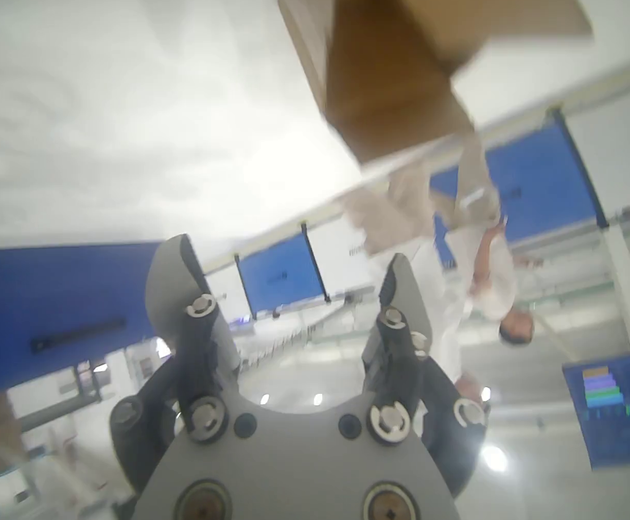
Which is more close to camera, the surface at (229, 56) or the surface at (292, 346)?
surface at (229, 56)

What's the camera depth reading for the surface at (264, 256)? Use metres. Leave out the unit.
3.81

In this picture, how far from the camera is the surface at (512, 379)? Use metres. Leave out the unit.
3.80

